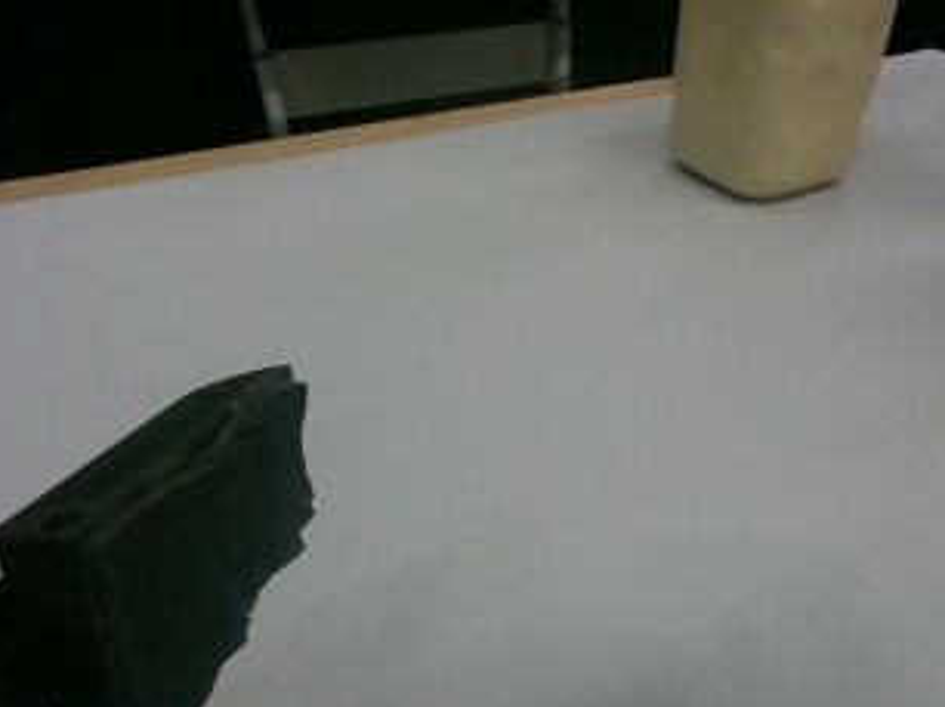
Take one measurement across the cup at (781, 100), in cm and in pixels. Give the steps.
Real size ≈ 9.7 cm
Edges: (674, 100), (869, 100)
Size in pixels = 869 - 674 = 195 px
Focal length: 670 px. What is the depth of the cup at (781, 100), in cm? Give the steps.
Distance = focal length * real size / size in pixels = 670 * 9.7 / 195 = 33.3 cm
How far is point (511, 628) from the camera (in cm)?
16.0
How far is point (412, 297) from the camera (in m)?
0.273
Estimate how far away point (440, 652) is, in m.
0.154
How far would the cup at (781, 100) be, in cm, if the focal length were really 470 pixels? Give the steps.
Distance = focal length * real size / size in pixels = 470 * 9.7 / 195 = 23.4 cm
